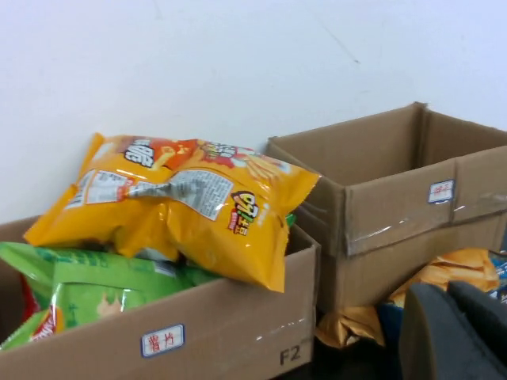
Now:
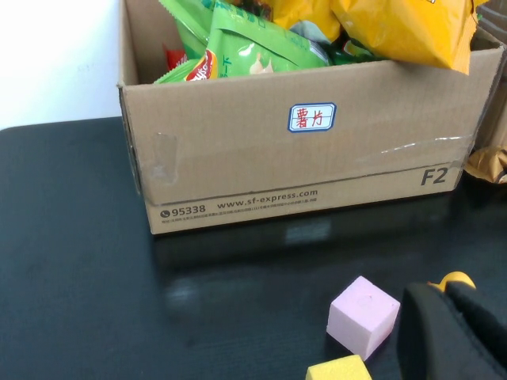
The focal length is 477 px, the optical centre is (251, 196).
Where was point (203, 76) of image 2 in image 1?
[49, 331]
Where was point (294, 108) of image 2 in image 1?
[144, 337]
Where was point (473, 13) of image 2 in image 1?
[283, 226]
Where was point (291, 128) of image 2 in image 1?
[146, 354]
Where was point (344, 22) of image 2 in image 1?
[180, 248]
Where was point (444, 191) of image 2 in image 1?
[302, 364]
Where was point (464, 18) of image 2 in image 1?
[275, 235]
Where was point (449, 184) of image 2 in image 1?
[305, 357]
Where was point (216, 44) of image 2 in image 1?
[60, 297]
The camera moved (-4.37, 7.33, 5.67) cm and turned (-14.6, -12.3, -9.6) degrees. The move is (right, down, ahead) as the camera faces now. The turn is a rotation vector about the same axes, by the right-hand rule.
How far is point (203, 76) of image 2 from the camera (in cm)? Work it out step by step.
Same point in image 1: (49, 331)
Lens distortion: small
With the camera's turn undone = (49, 331) rotated by (14.6, 12.3, 9.6) degrees = (157, 178)
Disparity in y = 178 − 76 = 102 px
Pixels from centre = 178 − 196 = -18 px
Depth = (focal length × move down − pixels from centre × move ahead) ÷ disparity = (477 × 7.33 − (-18) × 5.67) ÷ 102 = (3496.41 − (-102.06)) ÷ 102 = 3598.47 ÷ 102 = 35.3 cm
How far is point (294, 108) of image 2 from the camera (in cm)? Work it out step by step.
Same point in image 1: (144, 337)
Lens distortion: small
With the camera's turn undone = (144, 337) rotated by (14.6, 12.3, 9.6) degrees = (240, 200)
Disparity in y = 200 − 108 = 92 px
Pixels from centre = 200 − 196 = 4 px
Depth = (focal length × move down − pixels from centre × move ahead) ÷ disparity = (477 × 7.33 − 4 × 5.67) ÷ 92 = (3496.41 − 22.68) ÷ 92 = 3473.73 ÷ 92 = 37.8 cm
